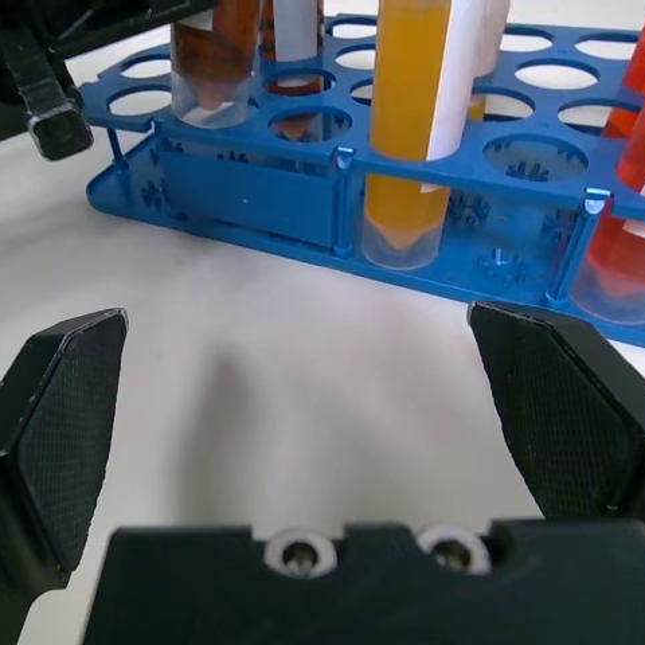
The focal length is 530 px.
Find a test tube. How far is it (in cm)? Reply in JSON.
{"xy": [212, 40], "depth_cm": 16.0}
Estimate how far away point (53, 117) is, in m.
0.121
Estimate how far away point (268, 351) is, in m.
0.168
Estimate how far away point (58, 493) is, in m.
0.070
